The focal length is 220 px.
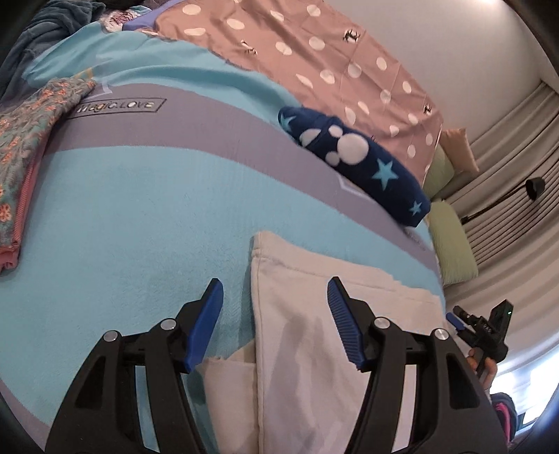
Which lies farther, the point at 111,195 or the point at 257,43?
the point at 257,43

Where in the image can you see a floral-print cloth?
(24, 140)

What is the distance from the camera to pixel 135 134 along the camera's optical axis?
0.556 ft

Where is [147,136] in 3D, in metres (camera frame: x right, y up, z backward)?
(-0.128, 0.091, -0.173)

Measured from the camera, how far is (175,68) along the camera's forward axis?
27.8 cm

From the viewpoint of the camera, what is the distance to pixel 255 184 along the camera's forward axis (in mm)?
195

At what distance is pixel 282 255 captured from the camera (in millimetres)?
159

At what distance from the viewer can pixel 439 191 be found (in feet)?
4.002

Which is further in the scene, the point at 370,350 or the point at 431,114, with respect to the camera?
the point at 431,114

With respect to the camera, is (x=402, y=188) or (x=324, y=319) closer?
(x=324, y=319)

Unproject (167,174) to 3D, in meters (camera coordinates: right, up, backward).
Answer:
(-0.089, 0.044, -0.157)

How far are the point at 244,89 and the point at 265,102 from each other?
52 mm

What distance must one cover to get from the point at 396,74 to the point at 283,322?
116.6 cm

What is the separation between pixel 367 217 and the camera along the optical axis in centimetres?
29.6

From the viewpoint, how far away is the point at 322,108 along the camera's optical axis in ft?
1.777

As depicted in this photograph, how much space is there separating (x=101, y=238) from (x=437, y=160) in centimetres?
146.2

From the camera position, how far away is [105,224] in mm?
117

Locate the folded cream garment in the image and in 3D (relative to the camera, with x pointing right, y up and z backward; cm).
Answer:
[314, 314], at (2.7, -6.1, -14.2)

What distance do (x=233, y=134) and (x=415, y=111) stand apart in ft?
3.616

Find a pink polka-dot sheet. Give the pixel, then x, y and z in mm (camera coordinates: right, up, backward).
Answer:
(314, 59), at (142, 627, -615)
